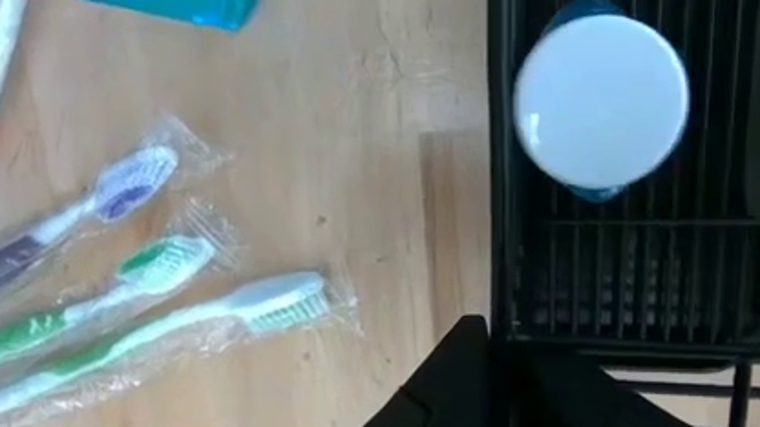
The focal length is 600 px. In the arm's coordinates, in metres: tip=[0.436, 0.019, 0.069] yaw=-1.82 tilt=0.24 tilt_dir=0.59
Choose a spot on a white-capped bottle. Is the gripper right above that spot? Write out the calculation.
White-capped bottle: at (601, 95)
Going straight down, the gripper lands at: (526, 265)
Offset right in the image ≈ 0.014 m
Offset up in the image ≈ 0.044 m
Image right, in the arm's axes = (cos(yaw), sin(yaw)) = (cos(-1.82), sin(-1.82)) = (-0.247, -0.969)
Image up, in the arm's axes = (-sin(yaw), cos(yaw)) = (0.969, -0.247)
Move = offset right * image right + offset up * image up = 0.014 * (-0.247, -0.969) + 0.044 * (0.969, -0.247) = (0.039, -0.024) m
Goal = tip + move = (0.436, 0.019) + (0.039, -0.024) = (0.475, -0.005) m
Distance to move = sqrt(0.039^2 + (-0.024)^2) = 0.046 m
Lined up (within 0.02 m)? 0.046 >= 0.02, so no
